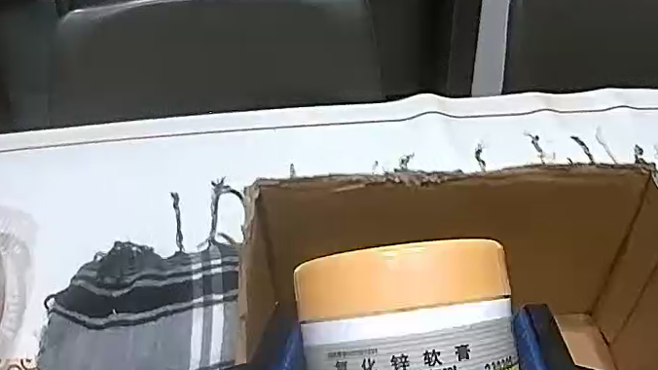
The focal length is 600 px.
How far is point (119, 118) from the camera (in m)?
0.59
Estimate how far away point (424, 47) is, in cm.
178.9
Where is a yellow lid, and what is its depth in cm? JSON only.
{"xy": [430, 273], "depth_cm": 9.5}
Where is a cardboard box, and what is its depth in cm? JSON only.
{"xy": [609, 246], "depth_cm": 36.6}
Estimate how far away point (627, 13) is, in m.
0.70
